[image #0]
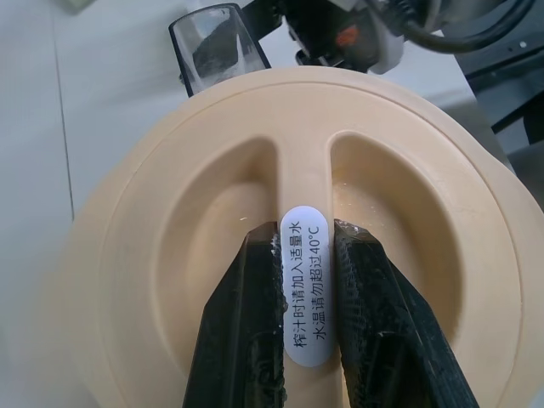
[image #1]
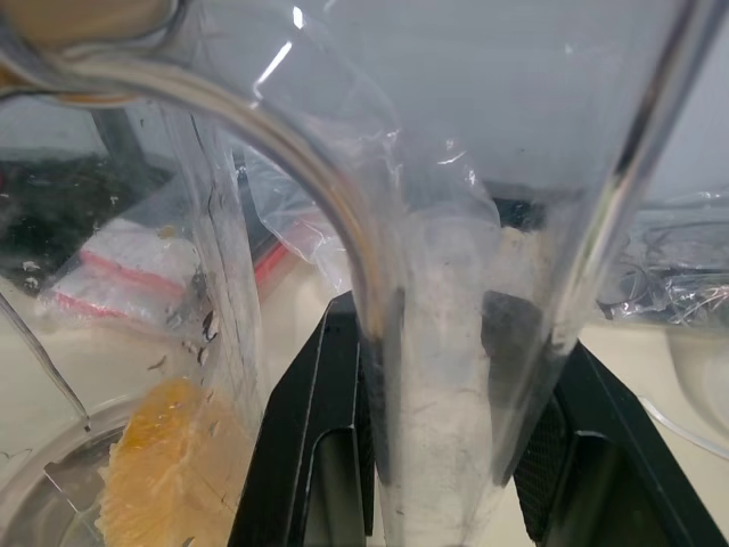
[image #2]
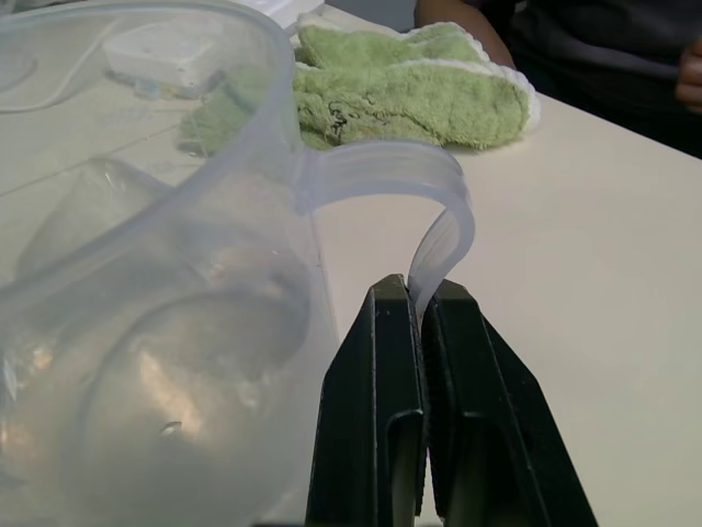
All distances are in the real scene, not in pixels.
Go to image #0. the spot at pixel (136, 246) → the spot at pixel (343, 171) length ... 7.0 cm
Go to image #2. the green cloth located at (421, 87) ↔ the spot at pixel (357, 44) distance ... 6.6 cm
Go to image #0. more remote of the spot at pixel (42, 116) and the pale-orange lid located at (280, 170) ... the spot at pixel (42, 116)
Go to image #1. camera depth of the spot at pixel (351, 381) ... 6.7 cm
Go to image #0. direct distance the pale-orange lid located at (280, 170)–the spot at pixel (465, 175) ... 5.8 cm
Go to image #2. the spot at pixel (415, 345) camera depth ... 6.8 cm
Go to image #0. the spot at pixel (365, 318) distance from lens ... 6.3 cm
